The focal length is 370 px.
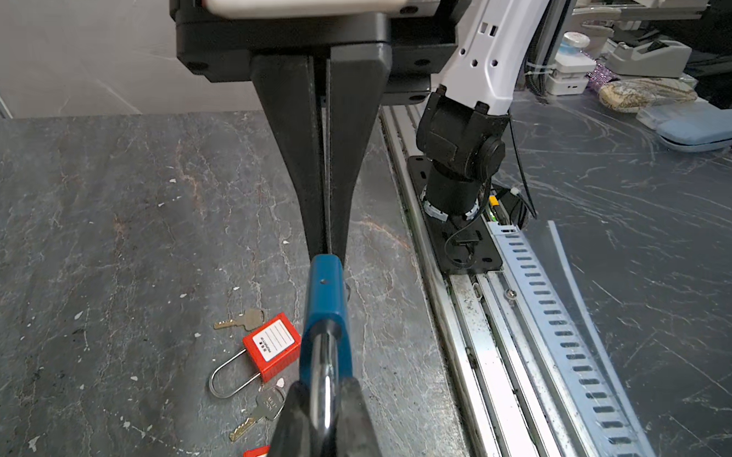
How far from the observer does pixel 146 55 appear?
614mm

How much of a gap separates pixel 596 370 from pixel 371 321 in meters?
0.205

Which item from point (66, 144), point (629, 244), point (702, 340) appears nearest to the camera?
point (702, 340)

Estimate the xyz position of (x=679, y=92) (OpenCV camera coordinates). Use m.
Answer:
(0.528, -0.219, 0.678)

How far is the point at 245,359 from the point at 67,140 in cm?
50.0

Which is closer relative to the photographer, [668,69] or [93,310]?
[93,310]

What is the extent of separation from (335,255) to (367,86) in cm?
5.2

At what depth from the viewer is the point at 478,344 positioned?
0.380 m

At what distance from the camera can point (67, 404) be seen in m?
0.306

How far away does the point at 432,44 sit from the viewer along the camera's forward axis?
13.8 centimetres

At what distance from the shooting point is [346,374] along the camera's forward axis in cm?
9.6

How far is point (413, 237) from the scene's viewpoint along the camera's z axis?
0.474 m

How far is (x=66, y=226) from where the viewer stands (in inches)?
17.12

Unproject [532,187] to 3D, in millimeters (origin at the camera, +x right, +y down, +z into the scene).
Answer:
(226, -55, 537)

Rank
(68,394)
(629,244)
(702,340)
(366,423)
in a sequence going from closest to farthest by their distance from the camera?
(366,423) < (68,394) < (702,340) < (629,244)

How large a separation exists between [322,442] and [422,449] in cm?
27.4

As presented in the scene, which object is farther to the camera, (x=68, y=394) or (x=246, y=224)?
(x=246, y=224)

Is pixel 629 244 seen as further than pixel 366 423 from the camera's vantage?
Yes

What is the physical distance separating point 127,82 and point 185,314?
0.508 meters

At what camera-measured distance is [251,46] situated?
0.356 ft

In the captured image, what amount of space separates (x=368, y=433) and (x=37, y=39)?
32.60 inches

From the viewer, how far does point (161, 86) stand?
0.653 meters

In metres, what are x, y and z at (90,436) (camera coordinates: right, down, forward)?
(-0.228, 0.160, 0.294)
